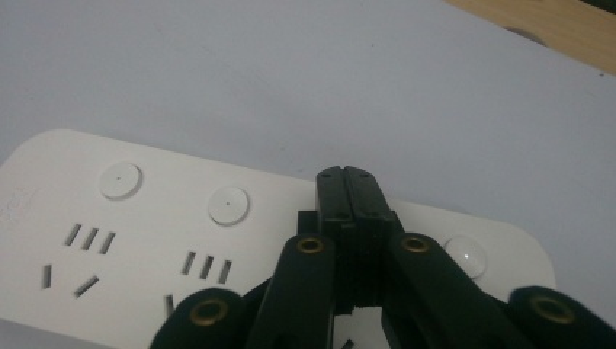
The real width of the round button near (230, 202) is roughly 1.4 centimeters.
